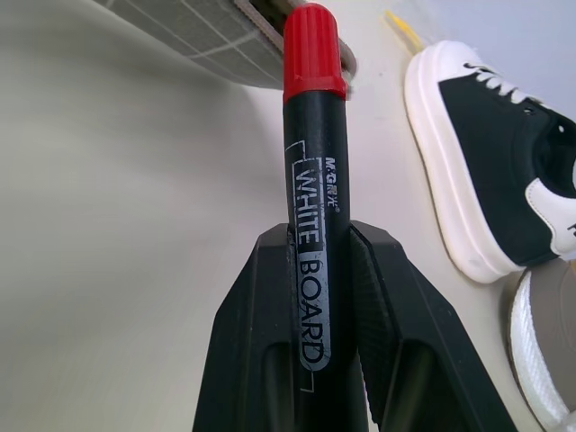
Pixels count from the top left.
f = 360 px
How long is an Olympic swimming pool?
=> 50 metres
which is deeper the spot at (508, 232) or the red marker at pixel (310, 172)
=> spot at (508, 232)
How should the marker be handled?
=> Grip it gently but firmly around the barrel and keep the cap on so the ink doesn't dry out or leave marks.
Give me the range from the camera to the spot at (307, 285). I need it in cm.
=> 8.2
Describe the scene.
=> A black gripper holds a whiteboard marker with a black barrel and a red cap. Behind it is a pale, plain surface with a black and white shoe on the right. A grey item with a grid pattern is partly visible at the top.
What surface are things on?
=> A plain, pale surface
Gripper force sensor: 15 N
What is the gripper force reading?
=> The gripper force sensor reads 15 N.
